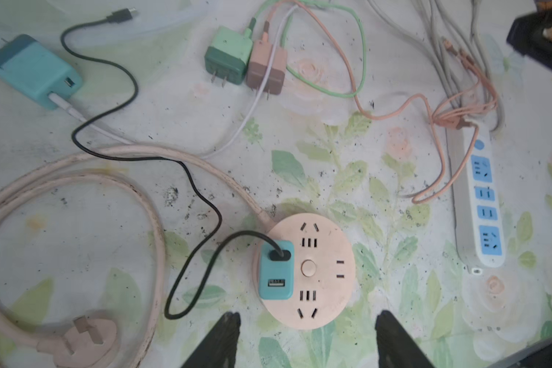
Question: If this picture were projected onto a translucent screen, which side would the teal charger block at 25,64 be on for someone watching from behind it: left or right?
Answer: right

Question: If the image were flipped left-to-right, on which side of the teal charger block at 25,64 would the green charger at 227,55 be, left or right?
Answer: left

